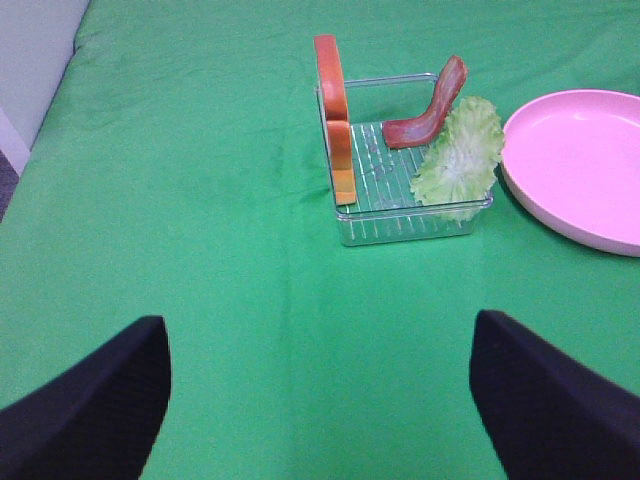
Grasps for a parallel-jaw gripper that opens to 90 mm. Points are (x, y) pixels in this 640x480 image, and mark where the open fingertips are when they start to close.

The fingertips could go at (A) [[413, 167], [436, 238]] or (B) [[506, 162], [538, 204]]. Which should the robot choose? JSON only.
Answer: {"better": "A", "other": "finger_hits_object"}

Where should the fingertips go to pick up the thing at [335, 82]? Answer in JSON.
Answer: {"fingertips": [[419, 144], [509, 154]]}

